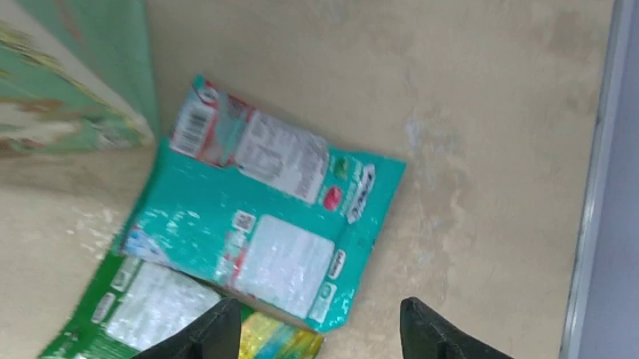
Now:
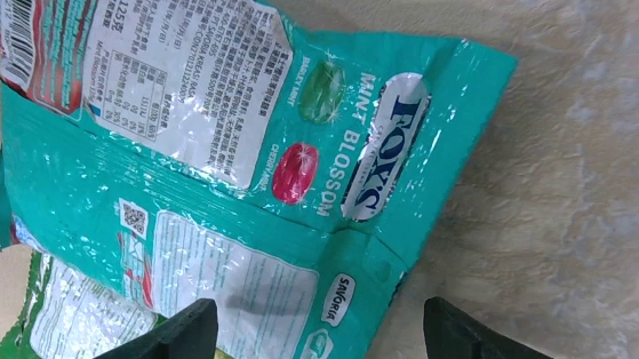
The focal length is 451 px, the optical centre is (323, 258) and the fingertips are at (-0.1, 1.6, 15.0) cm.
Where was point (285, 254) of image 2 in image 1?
[325, 234]
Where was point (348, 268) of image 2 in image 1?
[344, 244]
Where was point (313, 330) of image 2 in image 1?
[323, 283]
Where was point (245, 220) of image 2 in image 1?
[308, 218]
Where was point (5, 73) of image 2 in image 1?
[174, 148]
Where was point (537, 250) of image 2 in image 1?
[410, 236]
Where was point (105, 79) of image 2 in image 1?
[250, 154]
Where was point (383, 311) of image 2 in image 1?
[365, 260]
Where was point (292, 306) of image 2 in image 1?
[321, 264]
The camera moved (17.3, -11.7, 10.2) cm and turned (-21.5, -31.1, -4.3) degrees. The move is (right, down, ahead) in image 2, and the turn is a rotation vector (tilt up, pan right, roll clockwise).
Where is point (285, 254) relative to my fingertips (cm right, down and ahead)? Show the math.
Same point in image 1: (325, 234)
Lens distortion: small
Corrected for the turn = (325, 234) rotated by (21.5, 31.1, 4.3) degrees = (628, 37)
Shift in x = 628 − 285 = 343 px
Pixels from centre = 628 − 323 = 305 px
Depth = (focal length × move right − pixels from centre × move ahead) / shift = (451 × 17.3 − 305 × 10.2) / 343 = (7802.3 − 3111) / 343 = 4691.3 / 343 = 13.7 cm
Right of the camera = (x − centre x) × depth / focal length = (285 − 323) × 13.7 / 451 = -1.2 cm
Down from the camera = (y − centre y) × depth / focal length = (254 − 258) × 13.7 / 451 = -0.1 cm
From the fingertips = (right, down, depth) − fingertips = (-1.2, -0.1, 13.7) − (-0.1, 1.6, 15.0) = (-1.1, -1.7, -1.3) cm
Between the fingers? no
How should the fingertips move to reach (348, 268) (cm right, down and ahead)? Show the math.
Same point in image 1: (344, 244)
Lens distortion: small
Corrected for the turn = (344, 244) rotated by (21.5, 31.1, 4.3) degrees = (655, 49)
Shift in x = 655 − 348 = 307 px
Pixels from centre = 655 − 323 = 332 px
Depth = (focal length × move right − pixels from centre × move ahead) / shift = (451 × 17.3 − 332 × 10.2) / 307 = (7802.3 − 3386.4) / 307 = 4415.9 / 307 = 14.4 cm
Right of the camera = (x − centre x) × depth / focal length = (348 − 323) × 14.4 / 451 = 0.8 cm
Down from the camera = (y − centre y) × depth / focal length = (268 − 258) × 14.4 / 451 = 0.3 cm
From the fingertips = (right, down, depth) − fingertips = (0.8, 0.3, 14.4) − (-0.1, 1.6, 15.0) = (0.9, -1.3, -0.6) cm
Between the fingers? maybe
